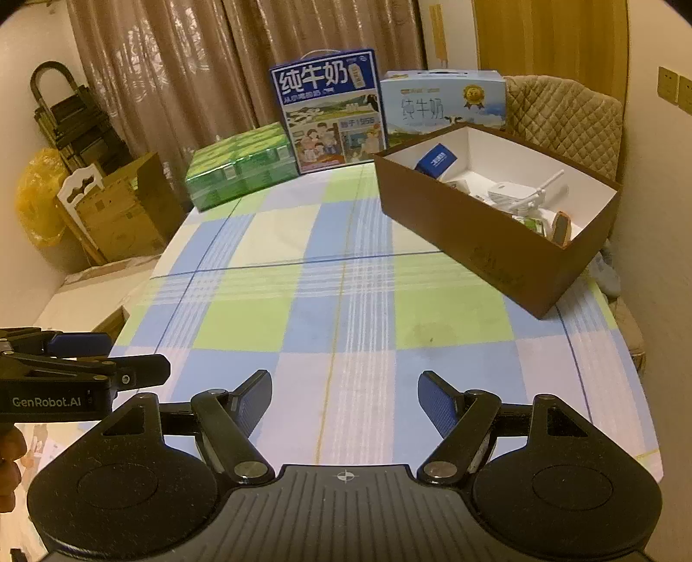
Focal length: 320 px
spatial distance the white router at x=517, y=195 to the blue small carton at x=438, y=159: 15.2 cm
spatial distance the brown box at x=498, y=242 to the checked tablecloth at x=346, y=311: 21.5 cm
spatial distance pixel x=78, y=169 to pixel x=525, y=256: 178.9 cm
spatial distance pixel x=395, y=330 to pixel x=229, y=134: 169.7 cm
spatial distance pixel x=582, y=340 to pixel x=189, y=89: 193.9 cm
